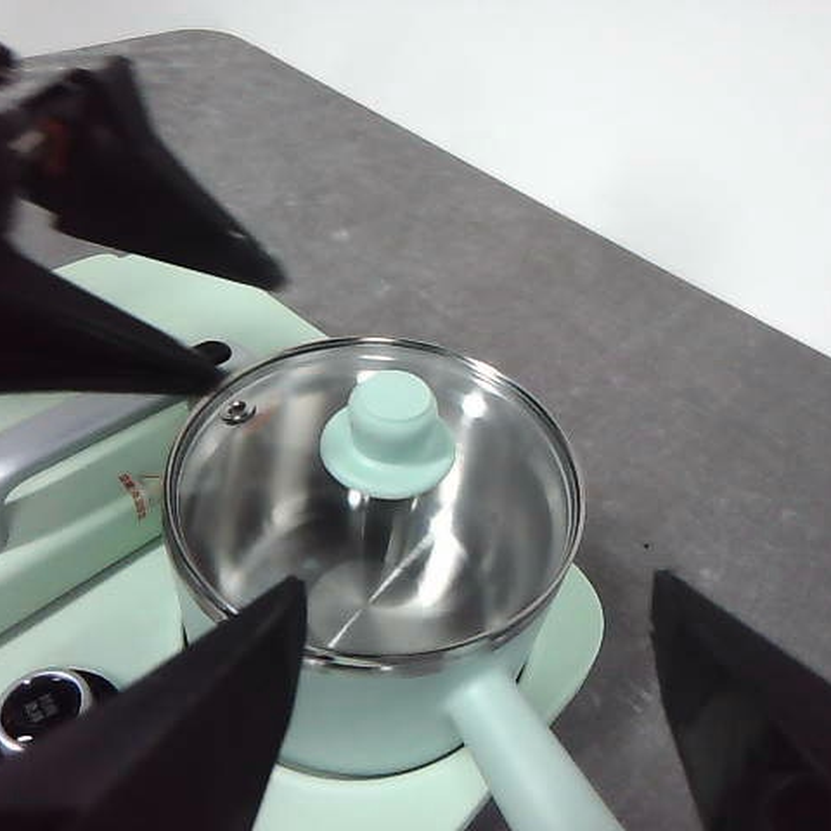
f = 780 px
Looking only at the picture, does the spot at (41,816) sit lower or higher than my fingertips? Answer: Lower.
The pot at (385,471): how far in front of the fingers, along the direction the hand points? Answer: 14.7 cm.
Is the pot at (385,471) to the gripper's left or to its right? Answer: Left.
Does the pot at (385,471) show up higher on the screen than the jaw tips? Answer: Yes.
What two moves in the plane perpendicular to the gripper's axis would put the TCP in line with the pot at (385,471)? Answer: Left by 3.4 cm / down by 4.8 cm.
